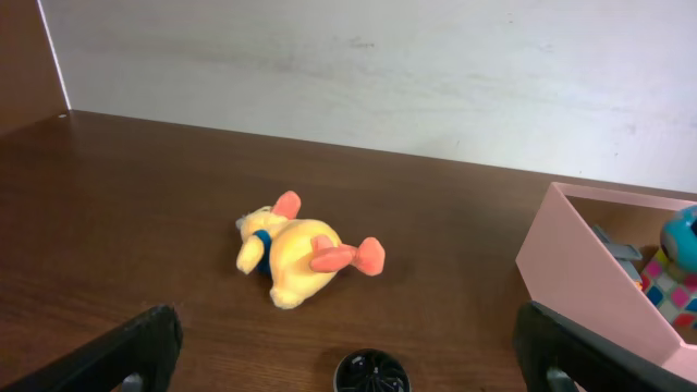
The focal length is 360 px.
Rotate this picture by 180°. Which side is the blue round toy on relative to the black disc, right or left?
left
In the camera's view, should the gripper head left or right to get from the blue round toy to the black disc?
left
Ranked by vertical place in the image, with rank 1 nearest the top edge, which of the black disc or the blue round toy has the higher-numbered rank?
the black disc
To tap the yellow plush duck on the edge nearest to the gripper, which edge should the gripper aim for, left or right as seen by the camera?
right
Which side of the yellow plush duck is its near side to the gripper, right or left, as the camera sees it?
right
